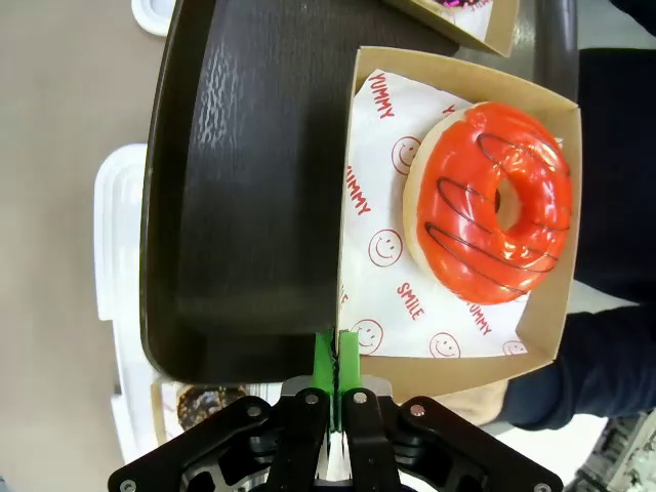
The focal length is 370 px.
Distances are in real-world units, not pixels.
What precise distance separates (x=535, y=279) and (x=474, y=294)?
3.2 cm

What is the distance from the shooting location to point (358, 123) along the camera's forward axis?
14.3 cm

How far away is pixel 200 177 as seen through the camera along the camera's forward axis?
16.5cm

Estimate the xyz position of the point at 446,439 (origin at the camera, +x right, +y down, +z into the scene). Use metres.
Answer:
(0.031, 0.048, 0.086)

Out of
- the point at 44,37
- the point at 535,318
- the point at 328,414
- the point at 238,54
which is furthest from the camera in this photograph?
the point at 44,37

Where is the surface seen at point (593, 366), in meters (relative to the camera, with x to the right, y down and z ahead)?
(0.246, 0.104, 0.271)

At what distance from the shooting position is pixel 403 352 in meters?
0.169

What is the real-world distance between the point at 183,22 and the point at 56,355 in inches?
15.90

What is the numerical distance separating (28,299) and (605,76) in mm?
779

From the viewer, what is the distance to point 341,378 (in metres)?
0.116

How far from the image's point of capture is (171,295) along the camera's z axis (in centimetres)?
16.6

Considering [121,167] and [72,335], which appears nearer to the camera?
[121,167]

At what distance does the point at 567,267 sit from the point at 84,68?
44.7 cm

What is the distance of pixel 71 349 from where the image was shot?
350 millimetres

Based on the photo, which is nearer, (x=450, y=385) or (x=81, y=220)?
(x=450, y=385)

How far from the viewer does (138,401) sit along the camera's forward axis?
0.382 meters

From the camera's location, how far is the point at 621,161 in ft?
1.141

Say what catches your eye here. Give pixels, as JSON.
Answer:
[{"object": "cardboard box", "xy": [570, 249]}]
